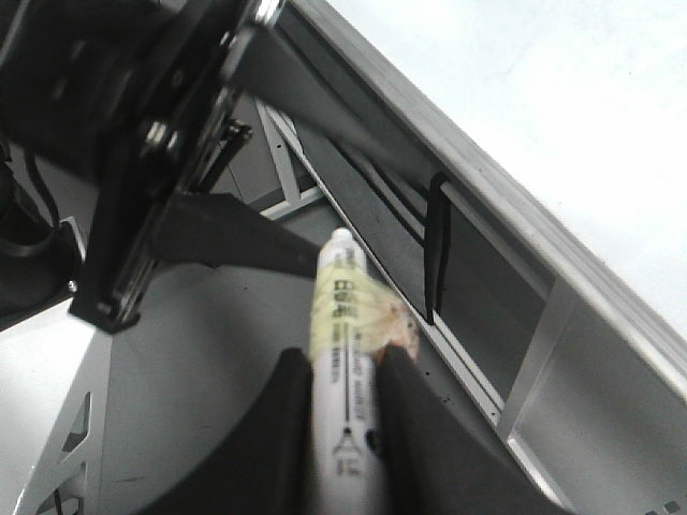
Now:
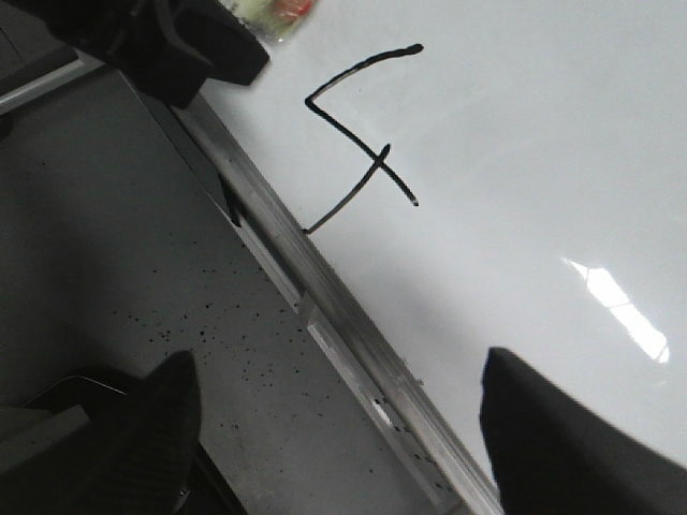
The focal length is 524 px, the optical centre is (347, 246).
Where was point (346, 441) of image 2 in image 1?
out of view
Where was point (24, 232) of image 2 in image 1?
[228, 345]
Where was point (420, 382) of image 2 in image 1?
out of view
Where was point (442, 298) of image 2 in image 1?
out of view
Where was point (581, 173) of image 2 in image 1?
out of view
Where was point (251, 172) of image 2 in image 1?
[505, 178]
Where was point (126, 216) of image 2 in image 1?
hidden
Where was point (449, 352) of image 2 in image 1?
out of view
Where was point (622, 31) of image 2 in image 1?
out of view
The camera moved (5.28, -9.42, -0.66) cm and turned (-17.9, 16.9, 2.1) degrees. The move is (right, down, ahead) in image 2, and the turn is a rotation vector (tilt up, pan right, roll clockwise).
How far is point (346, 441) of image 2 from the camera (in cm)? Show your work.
Match in image 1: out of view, so can't triangulate
Depth ≈ 109.3 cm
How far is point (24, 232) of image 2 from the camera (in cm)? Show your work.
Match in image 1: (228, 345)
Lens distortion: small
With the camera's turn undone = (228, 345) rotated by (17.9, -16.9, -2.1) degrees = (51, 188)
Disparity in y = 188 - 232 = -44 px
Pixels from centre = 188 - 246 = -58 px
Depth = (focal length · move down - pixels from centre · move ahead) / disparity = (524 · (-9.42) - (-58) · (-0.66)) / (-44) = (-4936.08 - 38.28) / (-44) = -4974.36 / (-44) = 113.1 cm
